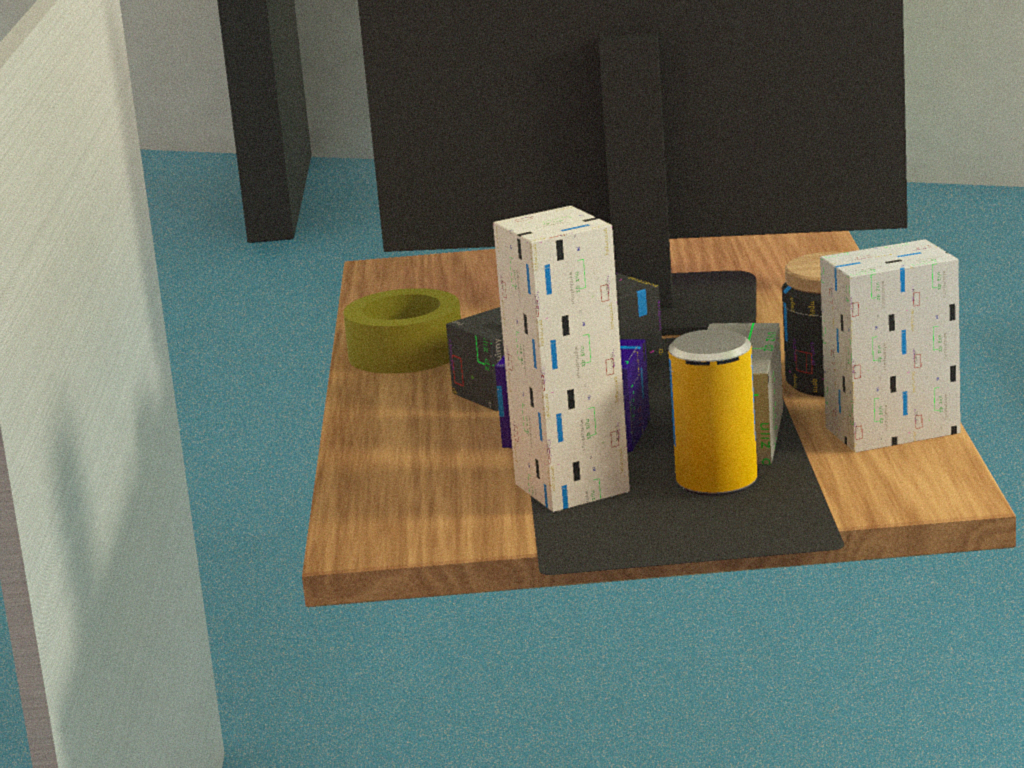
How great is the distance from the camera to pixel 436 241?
229.4 cm

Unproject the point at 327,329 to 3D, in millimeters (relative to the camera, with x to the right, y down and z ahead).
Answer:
(-341, -101, 4229)

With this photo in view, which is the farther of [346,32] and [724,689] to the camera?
[346,32]

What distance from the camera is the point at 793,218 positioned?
2248mm

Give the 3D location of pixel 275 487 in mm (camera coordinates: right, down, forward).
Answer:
(-365, 160, 3534)

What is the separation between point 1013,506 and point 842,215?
3.718ft

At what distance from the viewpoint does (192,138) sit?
5.568 metres

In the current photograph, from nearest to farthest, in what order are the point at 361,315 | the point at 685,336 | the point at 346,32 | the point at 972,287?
the point at 685,336, the point at 361,315, the point at 972,287, the point at 346,32

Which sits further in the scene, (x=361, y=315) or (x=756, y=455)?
(x=361, y=315)

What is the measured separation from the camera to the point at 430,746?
273.7 cm

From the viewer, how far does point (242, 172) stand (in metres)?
4.742

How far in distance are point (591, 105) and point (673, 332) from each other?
235mm

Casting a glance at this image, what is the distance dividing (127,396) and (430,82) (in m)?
0.434

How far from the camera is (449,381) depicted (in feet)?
7.054

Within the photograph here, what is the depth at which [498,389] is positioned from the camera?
6.435ft

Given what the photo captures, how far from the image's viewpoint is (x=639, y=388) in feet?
6.462

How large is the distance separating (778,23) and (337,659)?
116.0 centimetres
